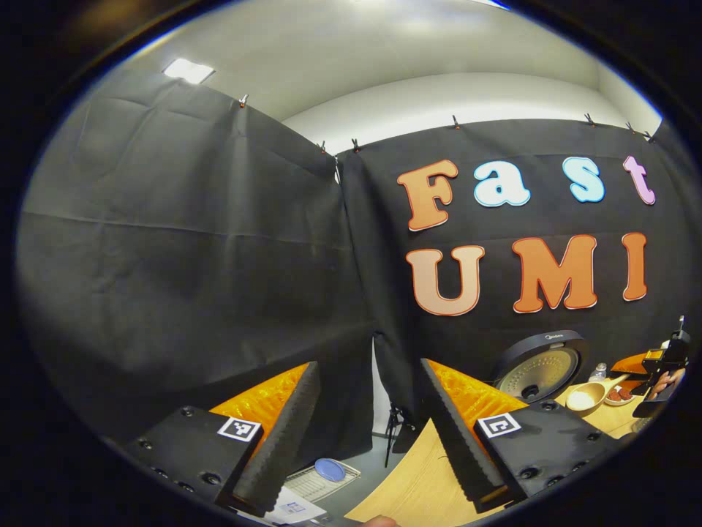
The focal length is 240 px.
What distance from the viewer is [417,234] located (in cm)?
100.4

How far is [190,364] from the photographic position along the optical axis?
34.9 cm

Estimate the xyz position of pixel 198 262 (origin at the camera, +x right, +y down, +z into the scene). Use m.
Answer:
(-0.340, -0.004, 0.442)

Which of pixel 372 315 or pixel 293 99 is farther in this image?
pixel 293 99

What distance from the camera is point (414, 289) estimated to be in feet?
3.314

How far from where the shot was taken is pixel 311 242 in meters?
0.861

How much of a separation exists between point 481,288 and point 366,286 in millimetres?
534

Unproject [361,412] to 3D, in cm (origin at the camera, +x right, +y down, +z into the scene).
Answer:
(4.7, 89.5, 100.6)

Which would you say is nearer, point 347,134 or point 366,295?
point 366,295

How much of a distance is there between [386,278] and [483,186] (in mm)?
653

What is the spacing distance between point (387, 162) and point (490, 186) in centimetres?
53.3

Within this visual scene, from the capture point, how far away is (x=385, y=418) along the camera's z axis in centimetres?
110.3

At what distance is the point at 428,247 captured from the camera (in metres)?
0.973

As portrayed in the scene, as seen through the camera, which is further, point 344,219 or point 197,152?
point 344,219

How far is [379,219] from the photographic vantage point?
113.2cm

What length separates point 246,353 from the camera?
484mm

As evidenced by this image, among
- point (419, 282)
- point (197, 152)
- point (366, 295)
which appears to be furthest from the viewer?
point (366, 295)

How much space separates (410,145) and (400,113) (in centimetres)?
33.9

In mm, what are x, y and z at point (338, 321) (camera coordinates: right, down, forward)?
(-48, 257, 884)

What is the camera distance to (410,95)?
1.035 m

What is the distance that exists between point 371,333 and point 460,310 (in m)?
0.450

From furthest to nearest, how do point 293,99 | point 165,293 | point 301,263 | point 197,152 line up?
1. point 293,99
2. point 301,263
3. point 197,152
4. point 165,293

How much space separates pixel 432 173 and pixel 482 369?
3.358 ft
